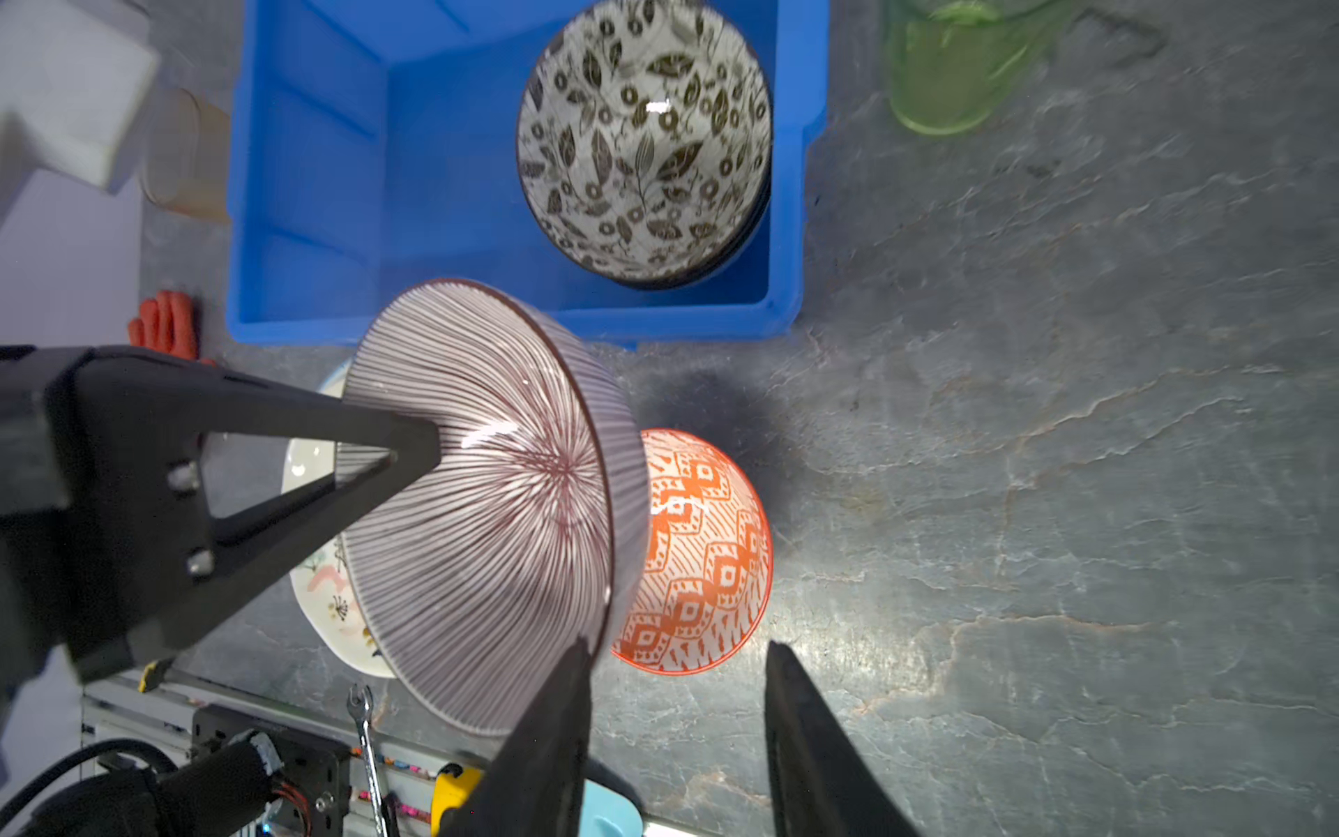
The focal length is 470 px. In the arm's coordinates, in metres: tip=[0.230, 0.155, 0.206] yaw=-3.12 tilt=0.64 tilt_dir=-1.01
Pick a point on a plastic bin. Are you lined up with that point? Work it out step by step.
Plastic bin: pixel (374, 187)
Going straight down, the gripper lands at: (789, 517)
Offset right in the picture ≈ -0.330 m
Offset up in the picture ≈ 0.237 m
Picture right, in the arm's axes = (cos(yaw), sin(yaw)) = (cos(-3.12), sin(-3.12)) = (-1.000, -0.022)
Picture up, in the arm's axes = (-sin(yaw), cos(yaw)) = (0.022, -1.000)
Move = offset right · picture right + offset up · picture up = -0.330 · (-1.000, -0.022) + 0.237 · (0.022, -1.000) = (0.335, -0.230) m
Target = tip + move = (0.230, 0.155) + (0.335, -0.230) = (0.565, -0.075) m
Length of the move = √(0.335² + (-0.230)²) = 0.406 m
Lined up (within 0.02 m)? 0.406 ≥ 0.02, so no
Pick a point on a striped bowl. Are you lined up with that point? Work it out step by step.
Striped bowl: pixel (499, 559)
Going straight down, the gripper lands at: (789, 517)
Offset right in the picture ≈ -0.084 m
Offset up in the picture ≈ 0.004 m
Picture right, in the arm's axes = (cos(yaw), sin(yaw)) = (cos(-3.12), sin(-3.12)) = (-1.000, -0.022)
Picture up, in the arm's axes = (-sin(yaw), cos(yaw)) = (0.022, -1.000)
Move = offset right · picture right + offset up · picture up = -0.084 · (-1.000, -0.022) + 0.004 · (0.022, -1.000) = (0.084, -0.002) m
Target = tip + move = (0.230, 0.155) + (0.084, -0.002) = (0.314, 0.153) m
Length of the move = √(0.084² + (-0.002)²) = 0.084 m
Lined up (within 0.02 m)? 0.084 ≥ 0.02, so no
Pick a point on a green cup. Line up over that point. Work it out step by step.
Green cup: pixel (959, 47)
Going straight down, the gripper lands at: (789, 517)
Offset right in the picture ≈ 0.077 m
Offset up in the picture ≈ 0.185 m
Picture right, in the arm's axes = (cos(yaw), sin(yaw)) = (cos(-3.12), sin(-3.12)) = (-1.000, -0.022)
Picture up, in the arm's axes = (-sin(yaw), cos(yaw)) = (0.022, -1.000)
Move = offset right · picture right + offset up · picture up = 0.077 · (-1.000, -0.022) + 0.185 · (0.022, -1.000) = (-0.073, -0.187) m
Target = tip + move = (0.230, 0.155) + (-0.073, -0.187) = (0.157, -0.032) m
Length of the move = √((-0.073)² + (-0.187)²) = 0.201 m
Lined up already (within 0.02 m)? 0.201 ≥ 0.02, so no
